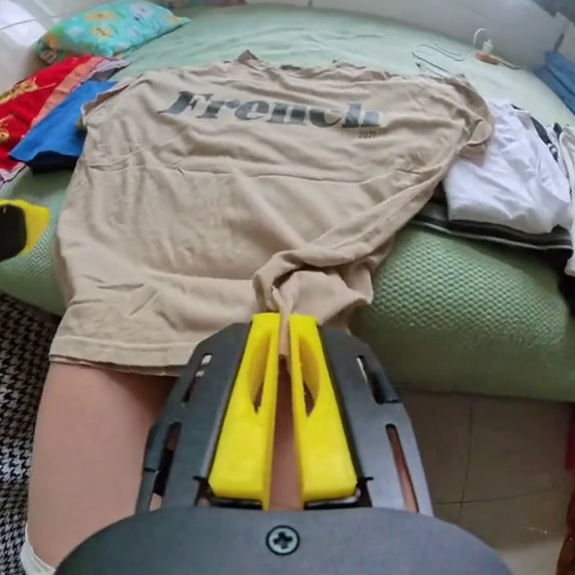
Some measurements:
How far is the spot at (446, 269) from me, looking through this camera (mm)? 281 millimeters
How far does the camera sit from the spot at (527, 429) (mm)? 589 millimeters
So how far away from us is the spot at (373, 320) in this picture (mm)? 280 millimeters
Which is the more faraway one, the spot at (405, 106) or the spot at (301, 212)? the spot at (405, 106)
